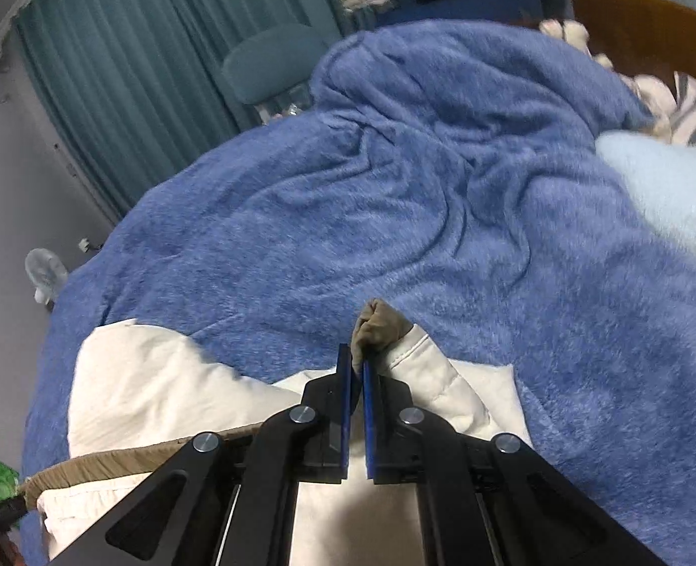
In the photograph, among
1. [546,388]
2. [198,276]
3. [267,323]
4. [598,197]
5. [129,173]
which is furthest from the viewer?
[129,173]

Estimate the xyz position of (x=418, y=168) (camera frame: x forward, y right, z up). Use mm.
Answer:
(383, 92, 151)

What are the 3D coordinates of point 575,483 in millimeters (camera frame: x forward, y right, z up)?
(143, 165, -148)

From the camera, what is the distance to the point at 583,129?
0.933ft

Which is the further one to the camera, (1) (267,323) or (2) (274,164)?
(2) (274,164)

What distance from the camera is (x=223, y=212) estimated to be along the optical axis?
1.582 ft

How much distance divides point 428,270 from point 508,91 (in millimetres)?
270

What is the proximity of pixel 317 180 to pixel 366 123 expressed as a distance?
13.5 centimetres

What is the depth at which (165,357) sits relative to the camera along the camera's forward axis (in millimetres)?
233

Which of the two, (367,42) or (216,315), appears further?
(367,42)

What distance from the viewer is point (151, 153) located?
5.435ft

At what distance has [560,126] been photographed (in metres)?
0.284

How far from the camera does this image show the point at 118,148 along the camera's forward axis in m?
1.539

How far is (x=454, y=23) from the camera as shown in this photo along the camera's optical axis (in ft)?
1.147

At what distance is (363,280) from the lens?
303mm

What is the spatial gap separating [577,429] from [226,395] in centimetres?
27.1

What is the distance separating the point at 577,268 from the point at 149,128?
224.2 cm

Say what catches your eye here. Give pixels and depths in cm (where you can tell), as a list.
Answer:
- pale blue pillow (688, 201)
- rumpled mound (457, 116): 36.5 cm
- hood (147, 381): 21.7 cm
